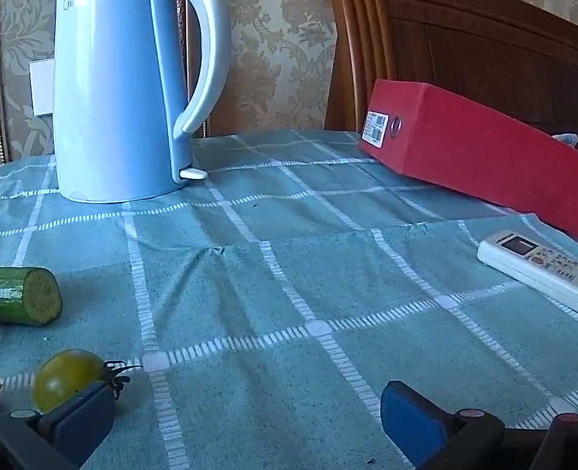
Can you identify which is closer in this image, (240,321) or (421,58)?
(240,321)

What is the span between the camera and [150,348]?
22.0cm

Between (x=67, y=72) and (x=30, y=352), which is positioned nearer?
(x=30, y=352)

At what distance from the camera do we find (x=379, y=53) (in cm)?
74.4

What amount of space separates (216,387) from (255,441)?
3.7 centimetres

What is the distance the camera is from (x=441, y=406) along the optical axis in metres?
0.19

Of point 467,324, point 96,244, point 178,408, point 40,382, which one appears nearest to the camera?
point 40,382

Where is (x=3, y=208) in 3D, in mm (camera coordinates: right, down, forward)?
(-284, -32, 392)

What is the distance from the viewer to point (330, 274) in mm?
301

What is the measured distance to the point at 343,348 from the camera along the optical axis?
0.23 m

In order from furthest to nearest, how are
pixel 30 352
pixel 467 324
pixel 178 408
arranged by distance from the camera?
1. pixel 467 324
2. pixel 30 352
3. pixel 178 408

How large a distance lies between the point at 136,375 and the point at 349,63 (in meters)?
0.67

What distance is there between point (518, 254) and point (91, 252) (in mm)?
320

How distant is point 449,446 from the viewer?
0.260ft

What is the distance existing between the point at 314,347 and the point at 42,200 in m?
0.34

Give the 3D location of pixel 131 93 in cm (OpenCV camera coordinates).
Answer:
(-14.4, -13.5, 39.2)

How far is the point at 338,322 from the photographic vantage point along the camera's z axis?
0.819ft

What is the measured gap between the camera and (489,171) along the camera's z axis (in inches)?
17.30

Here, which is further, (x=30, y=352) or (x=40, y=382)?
(x=30, y=352)

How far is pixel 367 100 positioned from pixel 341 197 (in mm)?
367

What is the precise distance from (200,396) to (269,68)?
2.370ft

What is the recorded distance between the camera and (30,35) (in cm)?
57.3

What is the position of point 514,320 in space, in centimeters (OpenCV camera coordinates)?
(14.5, 5.1, 26.1)
